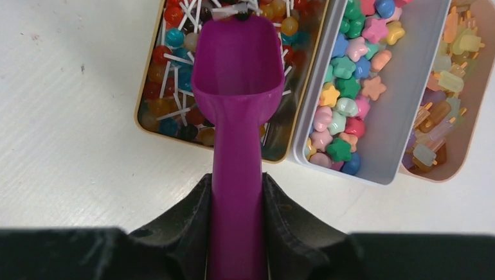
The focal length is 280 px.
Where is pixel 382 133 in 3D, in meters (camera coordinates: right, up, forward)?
(0.127, 0.006, 0.263)

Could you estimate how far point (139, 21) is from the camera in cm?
21.6

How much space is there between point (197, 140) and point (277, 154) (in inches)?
2.55

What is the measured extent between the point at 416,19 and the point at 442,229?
0.26m

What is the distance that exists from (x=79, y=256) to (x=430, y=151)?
0.34m

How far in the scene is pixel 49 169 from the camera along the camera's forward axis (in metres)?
0.20

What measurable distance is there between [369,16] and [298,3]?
0.08m

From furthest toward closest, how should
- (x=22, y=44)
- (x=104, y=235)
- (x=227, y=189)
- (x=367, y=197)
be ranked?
1. (x=367, y=197)
2. (x=22, y=44)
3. (x=227, y=189)
4. (x=104, y=235)

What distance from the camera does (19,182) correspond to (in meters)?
0.20

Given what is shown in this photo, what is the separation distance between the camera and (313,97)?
0.678 feet

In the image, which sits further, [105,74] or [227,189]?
[105,74]

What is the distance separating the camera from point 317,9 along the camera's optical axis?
0.738ft

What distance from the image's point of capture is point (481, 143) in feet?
1.19

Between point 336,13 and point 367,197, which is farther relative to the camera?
point 367,197

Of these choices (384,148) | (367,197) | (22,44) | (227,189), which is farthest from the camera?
(367,197)

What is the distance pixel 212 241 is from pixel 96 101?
0.531 ft

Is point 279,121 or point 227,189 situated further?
point 279,121

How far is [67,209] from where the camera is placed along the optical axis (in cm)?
21.0

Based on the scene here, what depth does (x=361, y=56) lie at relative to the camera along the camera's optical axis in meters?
0.27

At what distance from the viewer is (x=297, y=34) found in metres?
0.24

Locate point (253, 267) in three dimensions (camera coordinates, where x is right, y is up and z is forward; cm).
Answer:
(0.2, -4.8, 10.2)

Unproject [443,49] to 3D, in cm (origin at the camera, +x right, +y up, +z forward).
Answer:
(19.9, 9.2, 28.7)
